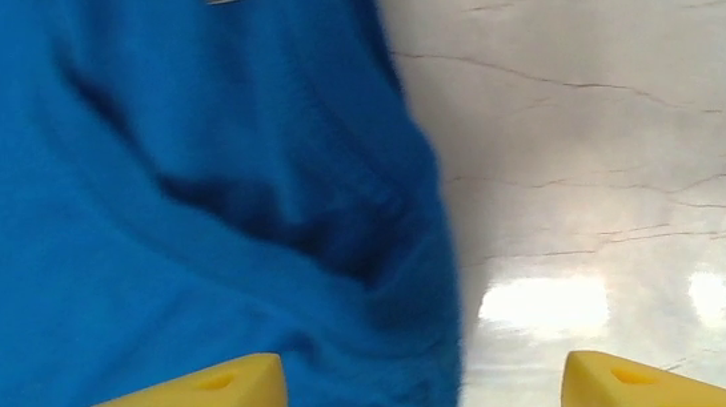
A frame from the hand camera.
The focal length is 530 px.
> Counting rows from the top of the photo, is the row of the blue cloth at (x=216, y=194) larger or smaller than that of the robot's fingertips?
Smaller.
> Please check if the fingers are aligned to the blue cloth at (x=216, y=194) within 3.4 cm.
No.
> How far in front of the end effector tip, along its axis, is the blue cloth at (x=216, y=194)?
About 48 mm.
